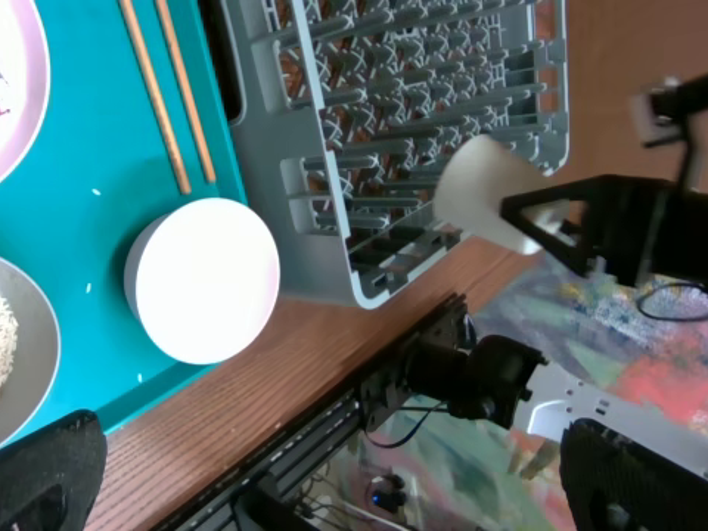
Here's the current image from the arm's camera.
Compare the depth of the spot at pixel (409, 77) and the spot at pixel (457, 325). Which is farther? Reply in plain English.
Answer:
Measured from the camera, the farther of the spot at pixel (409, 77) and the spot at pixel (457, 325) is the spot at pixel (457, 325).
Compare the depth of the spot at pixel (258, 307) and the spot at pixel (363, 46). Which is farther? Reply in plain English.
Answer:
Measured from the camera, the farther of the spot at pixel (258, 307) and the spot at pixel (363, 46) is the spot at pixel (363, 46).
Compare the depth of the spot at pixel (129, 391) and the spot at pixel (396, 115). Which is farther? Reply in plain English.
Answer:
Measured from the camera, the farther of the spot at pixel (129, 391) and the spot at pixel (396, 115) is the spot at pixel (396, 115).
From the camera, how far is the spot at pixel (326, 261)? Reply in plain English.
Answer:
The spot at pixel (326, 261) is at a depth of 15.1 in.
Let me check the distance from the spot at pixel (129, 391) to the spot at pixel (363, 46). Reply in plain English.
Answer:
The real-world distance between the spot at pixel (129, 391) and the spot at pixel (363, 46) is approximately 15.1 in.
